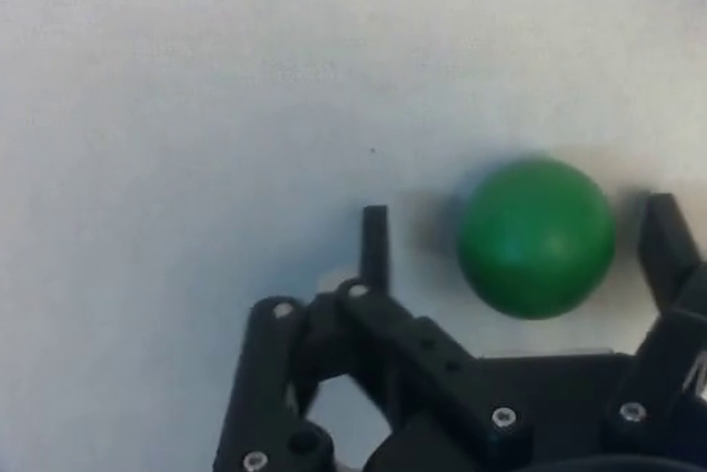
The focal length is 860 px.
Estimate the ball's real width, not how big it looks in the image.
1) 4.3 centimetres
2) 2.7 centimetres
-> 1
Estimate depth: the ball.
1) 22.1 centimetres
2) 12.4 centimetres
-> 1
